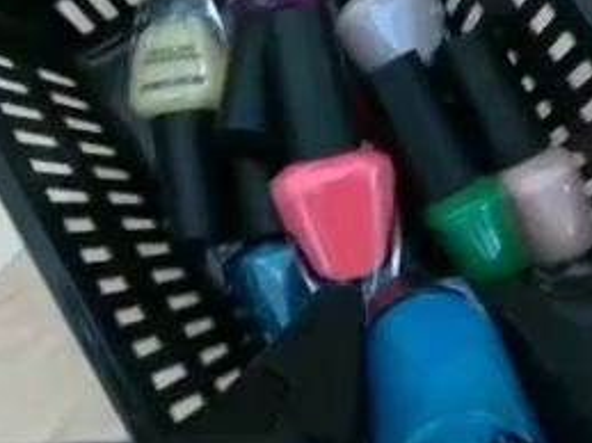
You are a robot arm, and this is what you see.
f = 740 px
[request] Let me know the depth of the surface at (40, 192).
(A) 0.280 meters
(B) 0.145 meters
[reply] B
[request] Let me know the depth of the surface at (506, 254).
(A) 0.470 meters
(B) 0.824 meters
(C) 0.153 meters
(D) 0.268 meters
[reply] C
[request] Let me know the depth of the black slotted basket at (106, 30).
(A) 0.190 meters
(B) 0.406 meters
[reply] A
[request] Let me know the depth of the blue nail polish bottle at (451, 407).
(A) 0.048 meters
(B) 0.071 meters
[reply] B
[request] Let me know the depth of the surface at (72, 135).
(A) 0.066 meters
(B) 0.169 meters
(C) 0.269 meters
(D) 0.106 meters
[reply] B
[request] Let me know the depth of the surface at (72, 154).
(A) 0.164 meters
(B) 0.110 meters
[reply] A
